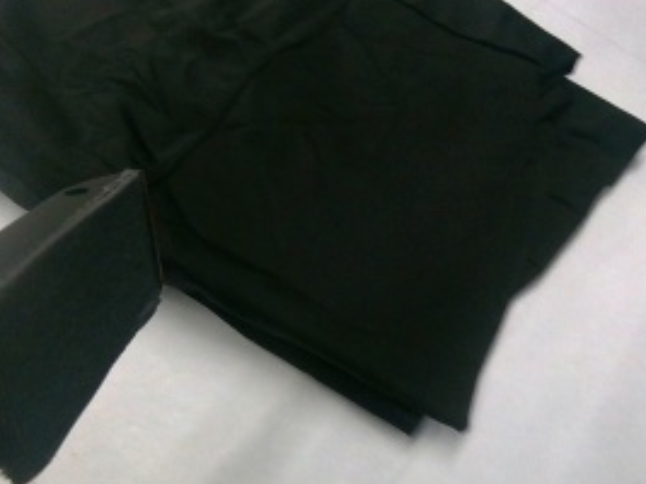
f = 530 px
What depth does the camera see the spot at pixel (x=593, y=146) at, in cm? 21 cm
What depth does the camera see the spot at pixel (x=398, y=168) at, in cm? 19 cm
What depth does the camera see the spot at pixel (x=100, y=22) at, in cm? 22 cm
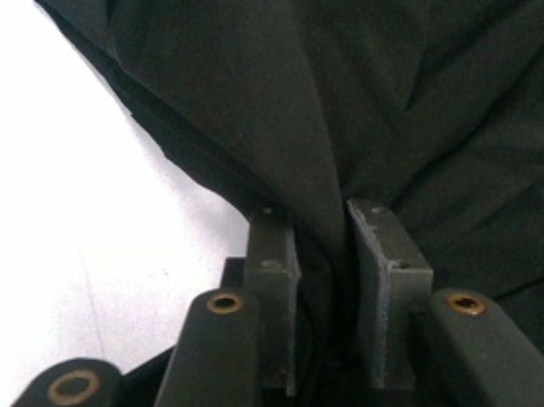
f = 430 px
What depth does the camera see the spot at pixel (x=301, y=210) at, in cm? 10 cm
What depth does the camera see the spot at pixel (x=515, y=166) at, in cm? 12 cm
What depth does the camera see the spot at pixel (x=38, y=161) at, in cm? 11 cm
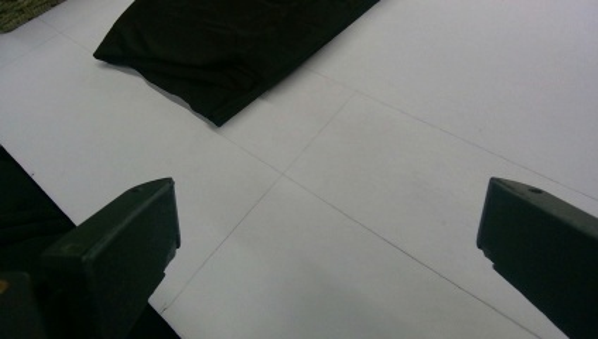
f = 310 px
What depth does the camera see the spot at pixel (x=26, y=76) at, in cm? 28 cm
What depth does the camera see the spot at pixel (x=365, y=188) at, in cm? 20 cm
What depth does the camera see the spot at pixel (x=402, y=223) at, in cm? 18 cm
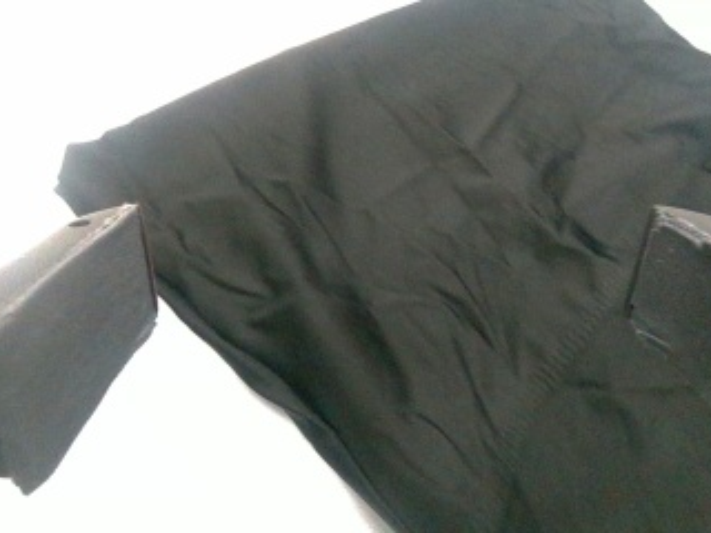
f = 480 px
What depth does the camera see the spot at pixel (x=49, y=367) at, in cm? 6 cm
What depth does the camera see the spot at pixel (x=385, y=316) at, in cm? 13 cm
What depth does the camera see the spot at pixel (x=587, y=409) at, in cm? 13 cm
